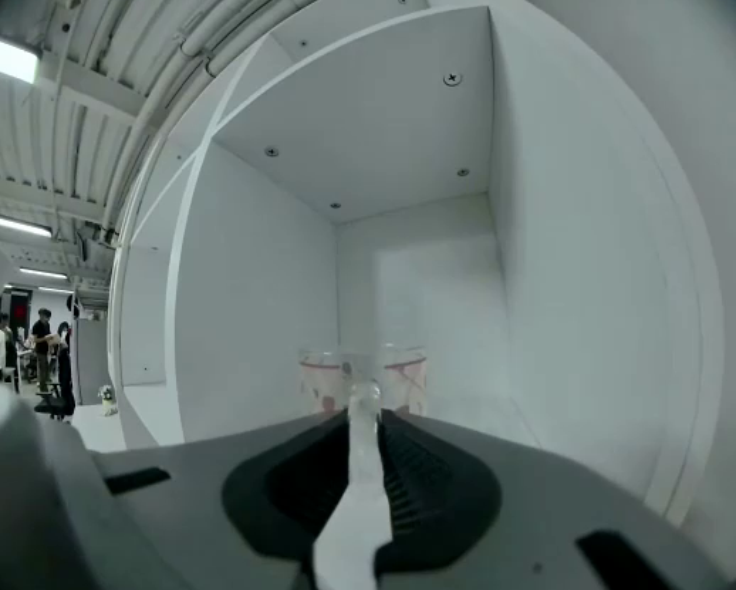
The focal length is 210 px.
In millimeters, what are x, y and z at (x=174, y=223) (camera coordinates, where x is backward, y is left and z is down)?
(-298, 345, -131)

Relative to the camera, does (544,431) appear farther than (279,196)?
No

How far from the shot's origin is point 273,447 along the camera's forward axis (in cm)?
5.8

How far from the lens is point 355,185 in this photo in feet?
0.896

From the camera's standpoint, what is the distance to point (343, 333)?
34.5 cm

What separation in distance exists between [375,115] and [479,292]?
0.238m

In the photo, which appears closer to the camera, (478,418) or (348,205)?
(478,418)

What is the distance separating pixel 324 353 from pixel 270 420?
12.5cm

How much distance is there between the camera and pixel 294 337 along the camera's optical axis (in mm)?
257

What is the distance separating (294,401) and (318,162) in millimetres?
287

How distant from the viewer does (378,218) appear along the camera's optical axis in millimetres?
344

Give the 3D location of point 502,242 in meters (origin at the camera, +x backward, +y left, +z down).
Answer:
(-0.241, -0.167, -0.067)

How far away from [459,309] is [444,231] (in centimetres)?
11.5

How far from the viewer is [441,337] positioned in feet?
0.929

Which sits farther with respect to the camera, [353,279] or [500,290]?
[353,279]

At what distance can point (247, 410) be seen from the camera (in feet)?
0.589

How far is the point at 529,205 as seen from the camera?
13.9cm
